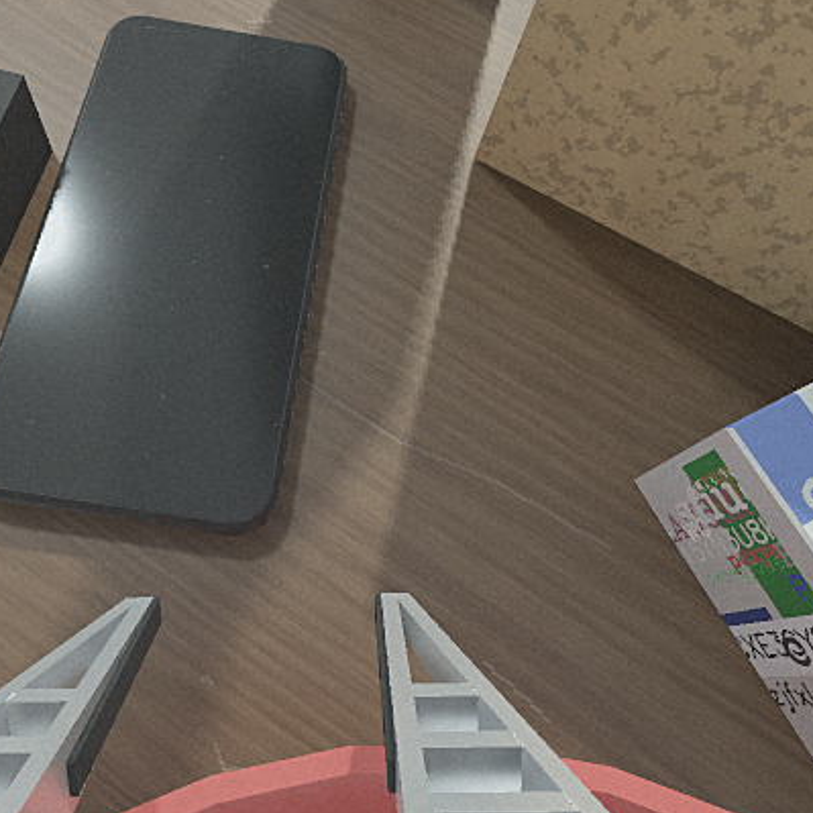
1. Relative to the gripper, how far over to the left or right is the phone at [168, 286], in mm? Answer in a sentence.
To be in line with the phone at [168, 286], the fingertips should slide 33 millimetres to the left.
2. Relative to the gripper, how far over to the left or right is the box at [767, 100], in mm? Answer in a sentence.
To be in line with the box at [767, 100], the fingertips should slide 101 millimetres to the right.
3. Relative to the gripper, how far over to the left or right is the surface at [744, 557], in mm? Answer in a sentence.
To be in line with the surface at [744, 557], the fingertips should slide 95 millimetres to the right.
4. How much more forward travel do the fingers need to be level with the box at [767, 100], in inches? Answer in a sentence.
Depth-wise, along the approach, the box at [767, 100] lies in front of the fingers by 2.9 inches.
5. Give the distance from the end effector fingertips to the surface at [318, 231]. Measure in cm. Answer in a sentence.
The surface at [318, 231] lies roughly 11.3 centimetres from the fingertips.
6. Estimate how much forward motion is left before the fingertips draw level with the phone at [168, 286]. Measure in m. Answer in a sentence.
Looking down the gripper's axis, the fingertips are behind the phone at [168, 286] by 0.085 metres.
